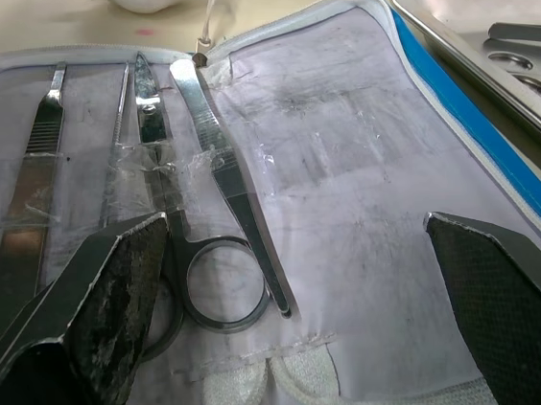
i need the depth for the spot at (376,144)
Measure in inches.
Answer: 4.8 in
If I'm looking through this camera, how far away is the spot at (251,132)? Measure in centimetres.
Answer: 12.6 cm
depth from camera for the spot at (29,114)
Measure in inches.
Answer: 5.0 in
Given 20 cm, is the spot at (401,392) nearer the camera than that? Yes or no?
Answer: yes
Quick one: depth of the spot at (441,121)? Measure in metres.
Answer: 0.126 m
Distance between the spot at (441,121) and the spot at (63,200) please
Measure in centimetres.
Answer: 12.0 cm
